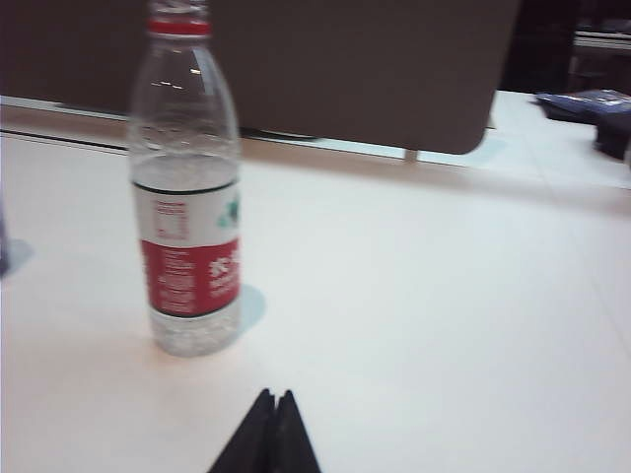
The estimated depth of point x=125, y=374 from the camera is 12 inches.
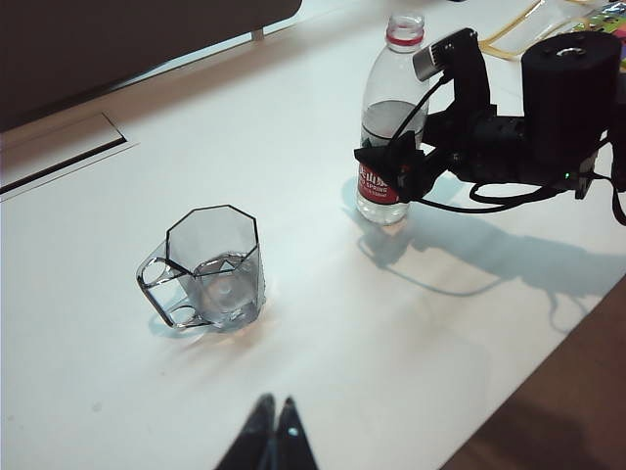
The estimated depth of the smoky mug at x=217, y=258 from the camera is 18 inches.
